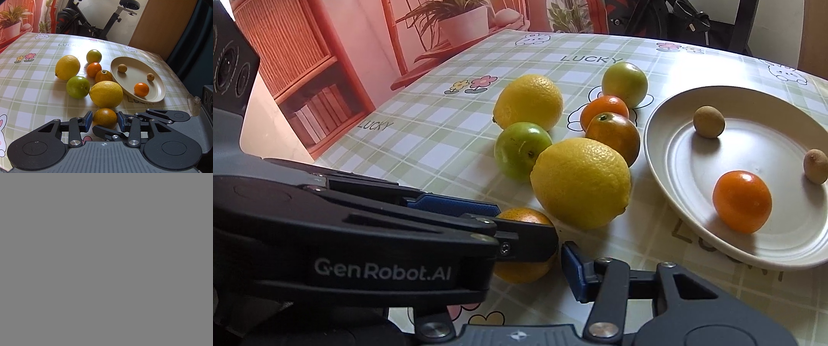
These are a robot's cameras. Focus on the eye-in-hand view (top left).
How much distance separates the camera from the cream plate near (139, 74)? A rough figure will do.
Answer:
Close to 0.33m.
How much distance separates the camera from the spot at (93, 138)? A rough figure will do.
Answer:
Close to 0.16m.
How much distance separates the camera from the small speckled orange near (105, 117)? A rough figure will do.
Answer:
Close to 0.14m.
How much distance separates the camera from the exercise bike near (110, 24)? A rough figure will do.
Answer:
Close to 0.86m.
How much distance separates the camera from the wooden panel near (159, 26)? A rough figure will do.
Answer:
Close to 0.49m.
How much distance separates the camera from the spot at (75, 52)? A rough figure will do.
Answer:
Close to 0.32m.
